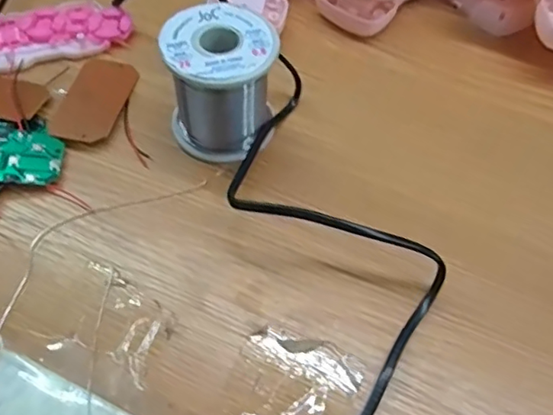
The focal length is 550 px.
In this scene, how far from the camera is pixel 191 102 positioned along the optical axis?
31.6 centimetres

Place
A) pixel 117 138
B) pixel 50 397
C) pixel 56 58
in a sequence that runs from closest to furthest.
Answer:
pixel 50 397
pixel 117 138
pixel 56 58

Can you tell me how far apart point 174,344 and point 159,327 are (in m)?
0.012

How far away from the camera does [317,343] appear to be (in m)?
0.269

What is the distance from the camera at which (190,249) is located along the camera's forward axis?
298mm

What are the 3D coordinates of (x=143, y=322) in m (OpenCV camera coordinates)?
(-0.066, 0.057, 0.271)

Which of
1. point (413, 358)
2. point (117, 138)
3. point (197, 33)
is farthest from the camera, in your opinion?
point (117, 138)

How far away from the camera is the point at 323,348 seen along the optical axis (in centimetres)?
26.8

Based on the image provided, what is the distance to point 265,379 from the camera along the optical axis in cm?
25.8

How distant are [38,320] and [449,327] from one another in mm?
208

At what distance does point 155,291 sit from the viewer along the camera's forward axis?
0.923 feet

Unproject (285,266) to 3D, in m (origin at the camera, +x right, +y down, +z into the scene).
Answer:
(0.005, 0.032, 0.294)

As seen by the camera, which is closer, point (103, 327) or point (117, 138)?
point (103, 327)

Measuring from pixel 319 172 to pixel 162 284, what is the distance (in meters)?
0.117

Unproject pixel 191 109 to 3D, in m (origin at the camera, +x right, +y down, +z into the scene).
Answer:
(-0.049, -0.056, 0.321)

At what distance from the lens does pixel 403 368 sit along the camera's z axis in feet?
0.870

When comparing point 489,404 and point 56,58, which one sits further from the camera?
point 56,58

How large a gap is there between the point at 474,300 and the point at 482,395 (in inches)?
2.10

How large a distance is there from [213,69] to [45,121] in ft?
0.398

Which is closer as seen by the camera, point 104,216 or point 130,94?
point 104,216

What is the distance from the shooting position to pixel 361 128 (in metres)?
0.359

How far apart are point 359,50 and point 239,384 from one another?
0.813ft

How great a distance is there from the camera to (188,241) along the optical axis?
30.1cm
